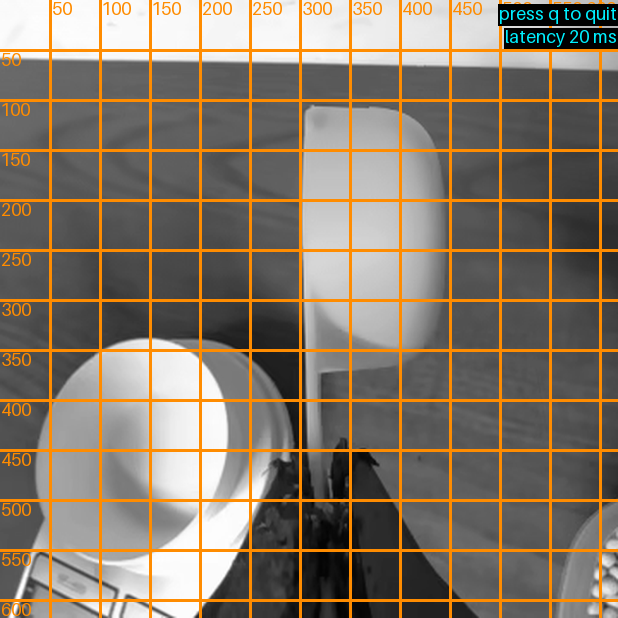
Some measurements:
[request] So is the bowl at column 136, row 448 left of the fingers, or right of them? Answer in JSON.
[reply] {"result": "left"}
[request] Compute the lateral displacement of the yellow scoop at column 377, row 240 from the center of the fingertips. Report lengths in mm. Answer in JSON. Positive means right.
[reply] {"right_mm": 13}
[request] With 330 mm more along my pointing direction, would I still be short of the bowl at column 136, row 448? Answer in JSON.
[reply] {"result": false}
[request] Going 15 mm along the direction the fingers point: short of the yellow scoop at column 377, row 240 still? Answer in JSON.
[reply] {"result": true}
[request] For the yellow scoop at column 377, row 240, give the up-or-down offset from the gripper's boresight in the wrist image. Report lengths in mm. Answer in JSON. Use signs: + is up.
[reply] {"up_mm": 38}
